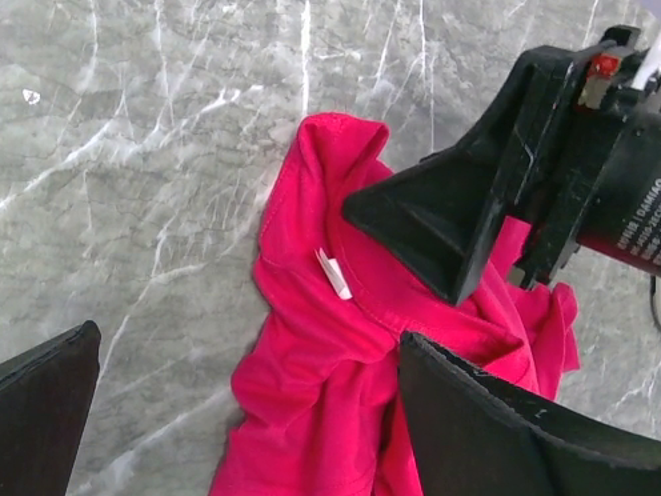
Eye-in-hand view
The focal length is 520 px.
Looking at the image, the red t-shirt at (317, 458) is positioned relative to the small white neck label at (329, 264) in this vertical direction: down.
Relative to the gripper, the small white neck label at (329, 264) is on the right.
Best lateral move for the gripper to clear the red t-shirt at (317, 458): left.
